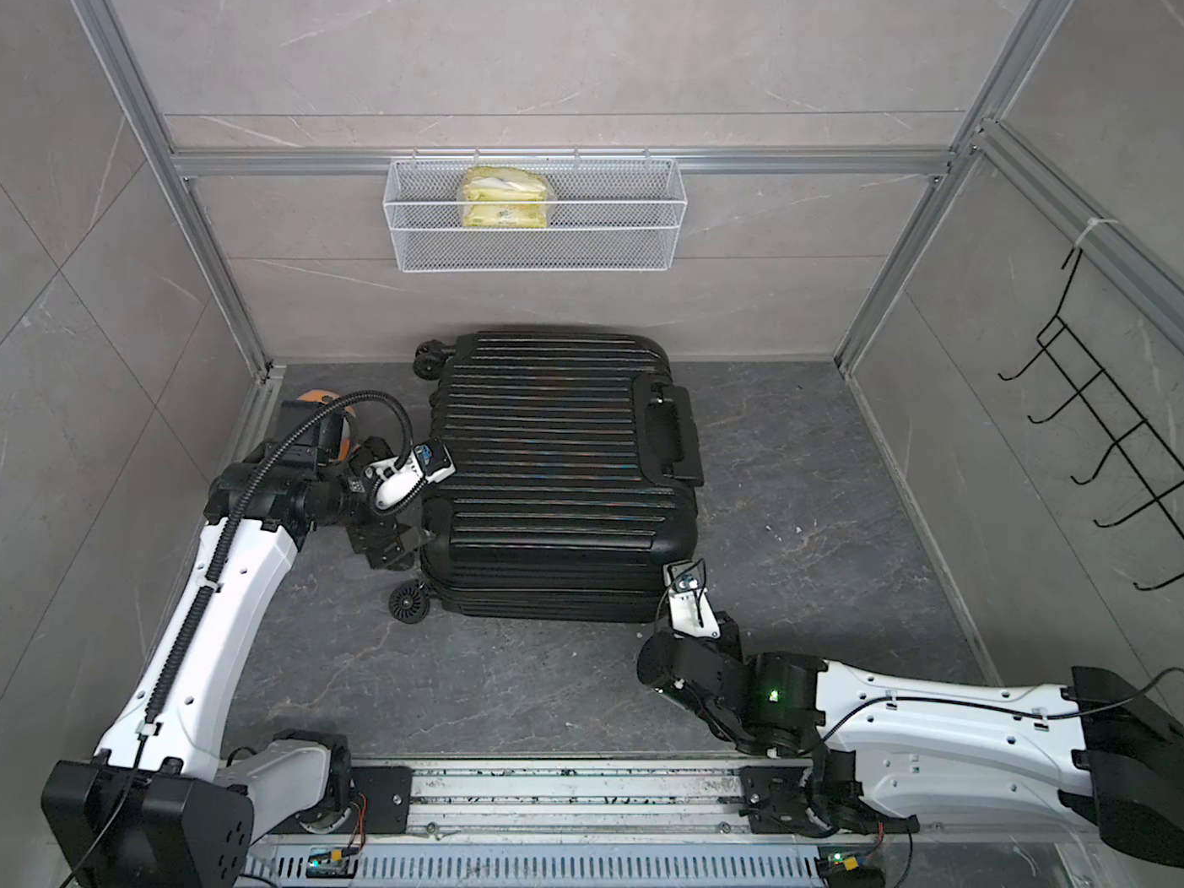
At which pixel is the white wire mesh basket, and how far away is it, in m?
(475, 215), 0.881 m
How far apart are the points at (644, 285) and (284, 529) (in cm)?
81.1
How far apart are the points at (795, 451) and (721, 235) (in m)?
0.402
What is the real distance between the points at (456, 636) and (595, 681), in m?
0.206
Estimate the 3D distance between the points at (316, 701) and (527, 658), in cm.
29.0
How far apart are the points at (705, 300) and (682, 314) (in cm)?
4.9
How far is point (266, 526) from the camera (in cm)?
49.2
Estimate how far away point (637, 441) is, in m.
0.842
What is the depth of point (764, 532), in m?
0.993
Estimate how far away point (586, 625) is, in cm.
89.2
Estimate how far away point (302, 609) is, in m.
0.918
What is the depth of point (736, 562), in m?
0.961
